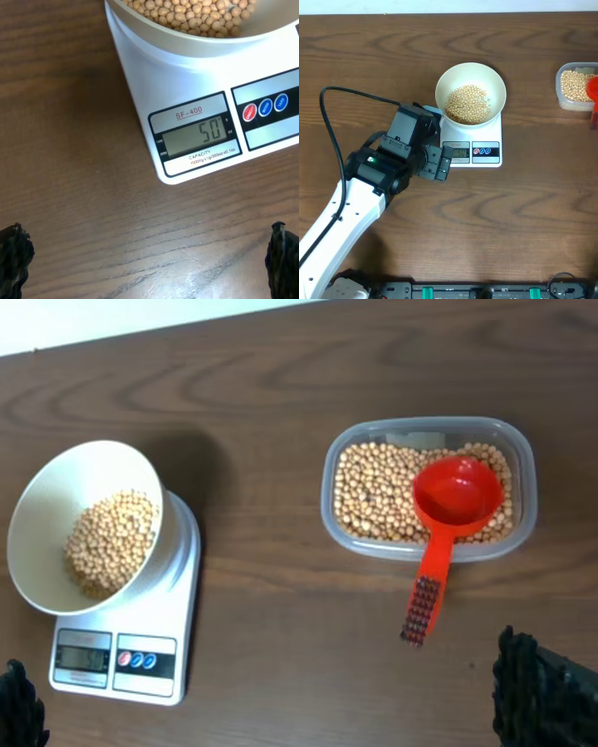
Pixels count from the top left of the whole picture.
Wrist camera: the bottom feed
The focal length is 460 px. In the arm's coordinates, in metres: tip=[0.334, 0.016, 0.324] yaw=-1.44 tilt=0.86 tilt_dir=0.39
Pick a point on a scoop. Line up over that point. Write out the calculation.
Scoop: pixel (453, 494)
Where the gripper would land: (364, 714)
Gap right in the image ≈ 0.089 m
Gap up in the image ≈ 0.165 m
Image right, in the arm's axes = (cos(yaw), sin(yaw)) = (cos(-1.44), sin(-1.44)) = (0.130, -0.991)
Image up, in the arm's axes = (-sin(yaw), cos(yaw)) = (0.991, 0.130)
Move = gap right * image right + gap up * image up = 0.089 * (0.130, -0.991) + 0.165 * (0.991, 0.130) = (0.175, -0.067) m
Goal = tip + move = (0.334, 0.016) + (0.175, -0.067) = (0.509, -0.051) m
Length of the move = sqrt(0.175^2 + (-0.067)^2) = 0.187 m
Lined up before the move (within 0.02 m)? 0.187 >= 0.02, so no
